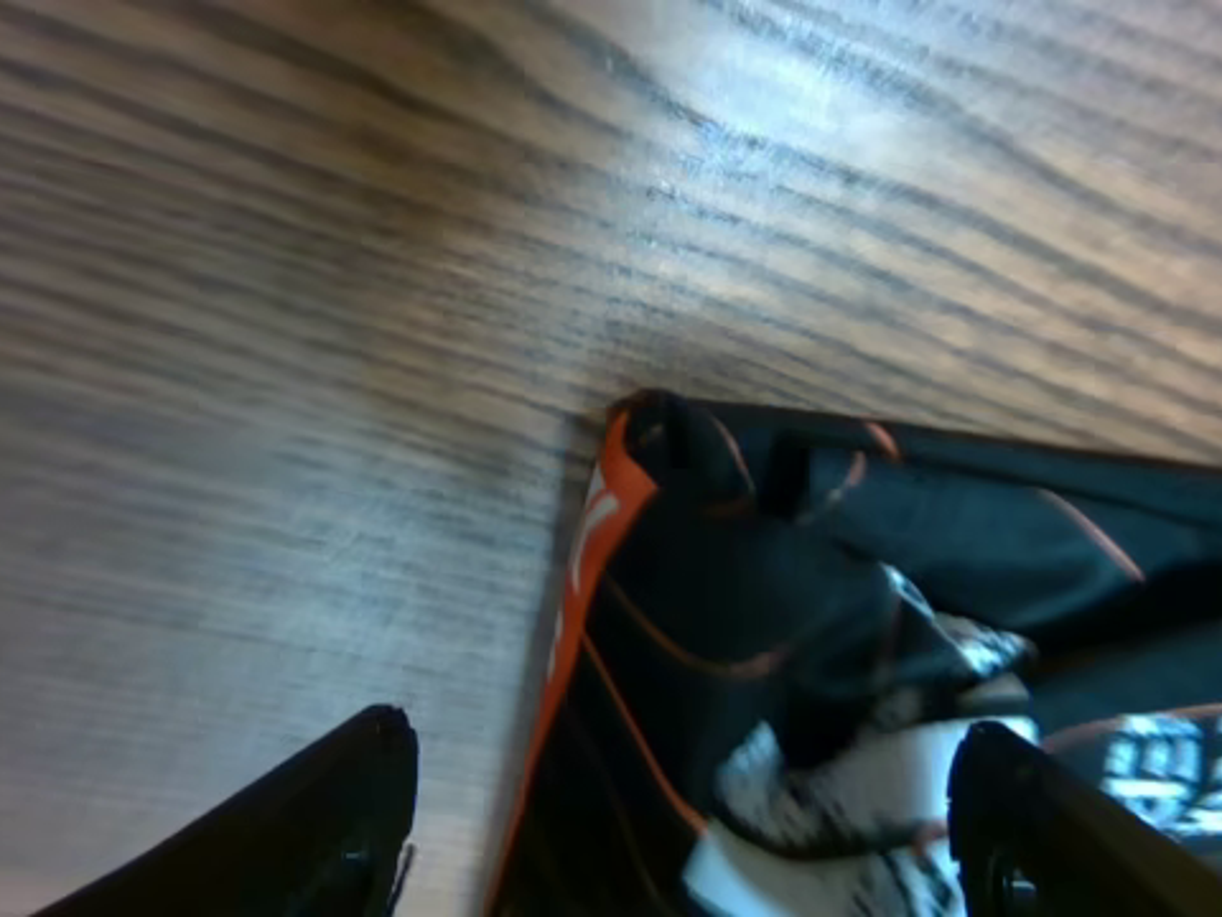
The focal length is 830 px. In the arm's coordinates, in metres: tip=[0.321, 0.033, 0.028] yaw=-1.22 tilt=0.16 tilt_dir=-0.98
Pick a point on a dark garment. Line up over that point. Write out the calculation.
Dark garment: at (968, 584)
Going straight down, the gripper lands at: (656, 623)
Error right in the image ≈ 0.052 m
Error up in the image ≈ -0.002 m
Image right, in the arm's axes = (cos(yaw), sin(yaw)) = (cos(-1.22), sin(-1.22)) = (0.344, -0.939)
Image up, in the arm's axes = (-sin(yaw), cos(yaw)) = (0.939, 0.344)
Move = error right · image right + error up · image up = 0.052 · (0.344, -0.939) + (-0.002) · (0.939, 0.344) = (0.016, -0.050) m
New position = tip + move = (0.321, 0.033) + (0.016, -0.050) = (0.337, -0.017) m
Distance to move = √(0.016² + (-0.050)²) = 0.052 m
Lined up already (within 0.02 m)? 0.052 ≥ 0.02, so no
